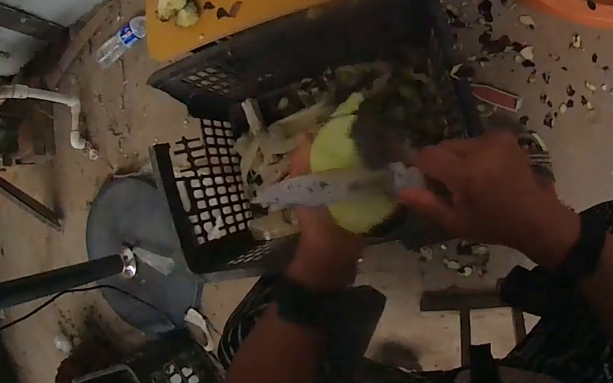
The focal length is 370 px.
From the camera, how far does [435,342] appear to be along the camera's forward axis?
711mm

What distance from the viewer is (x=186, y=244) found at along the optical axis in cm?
58.3

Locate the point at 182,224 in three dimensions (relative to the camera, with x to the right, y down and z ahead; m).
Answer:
(-0.208, 0.055, 0.594)

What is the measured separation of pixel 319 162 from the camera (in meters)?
0.290

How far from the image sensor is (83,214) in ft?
3.133

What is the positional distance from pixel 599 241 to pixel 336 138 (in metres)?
0.227

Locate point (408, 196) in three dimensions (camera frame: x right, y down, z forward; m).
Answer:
(0.073, 0.004, 0.257)

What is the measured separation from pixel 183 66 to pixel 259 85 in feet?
0.633

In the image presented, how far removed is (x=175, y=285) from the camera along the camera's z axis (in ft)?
2.687

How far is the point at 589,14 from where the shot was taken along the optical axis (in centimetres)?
40.6

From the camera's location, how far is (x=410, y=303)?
2.388 feet

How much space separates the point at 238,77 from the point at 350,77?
0.217m

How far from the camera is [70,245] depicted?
0.972m

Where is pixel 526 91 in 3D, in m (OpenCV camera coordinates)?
(0.441, -0.202, 0.637)

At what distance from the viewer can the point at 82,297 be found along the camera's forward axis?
1026mm
